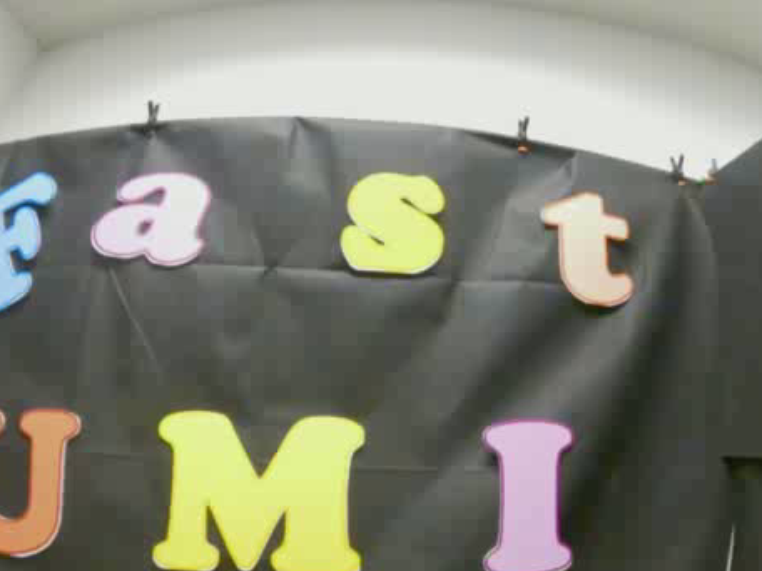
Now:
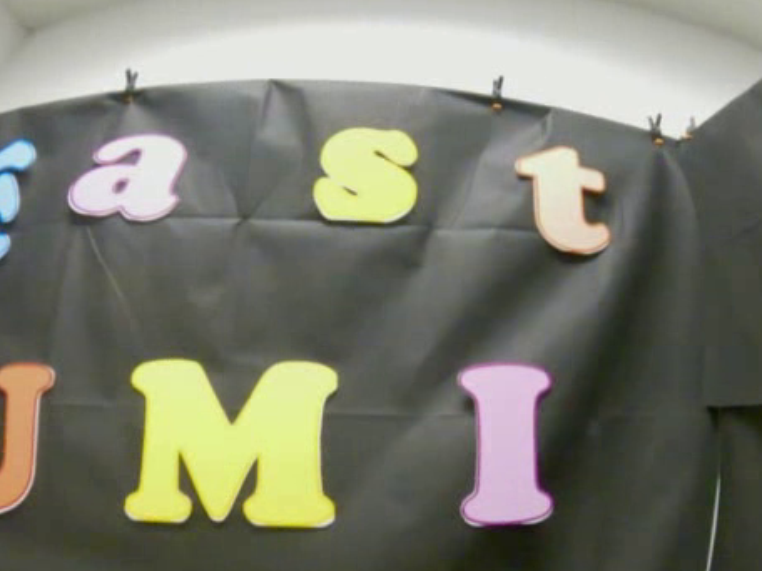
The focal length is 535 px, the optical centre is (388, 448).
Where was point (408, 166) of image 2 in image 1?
[435, 214]
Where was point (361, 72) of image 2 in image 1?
[387, 110]
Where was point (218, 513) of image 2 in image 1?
[245, 563]
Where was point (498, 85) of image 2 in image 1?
[524, 127]
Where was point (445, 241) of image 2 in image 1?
[471, 293]
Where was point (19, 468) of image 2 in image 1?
[45, 513]
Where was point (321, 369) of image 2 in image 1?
[348, 424]
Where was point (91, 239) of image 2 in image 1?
[115, 282]
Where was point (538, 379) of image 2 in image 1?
[561, 436]
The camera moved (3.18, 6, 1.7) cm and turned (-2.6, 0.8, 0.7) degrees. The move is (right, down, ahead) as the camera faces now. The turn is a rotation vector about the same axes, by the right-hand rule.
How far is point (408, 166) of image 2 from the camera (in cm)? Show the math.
In image 1: (435, 214)
Lens distortion: too large to triangulate
Estimated depth ≈ 91.5 cm
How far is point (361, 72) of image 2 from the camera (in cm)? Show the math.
In image 1: (387, 110)
Lens distortion: too large to triangulate
Estimated depth ≈ 92.6 cm
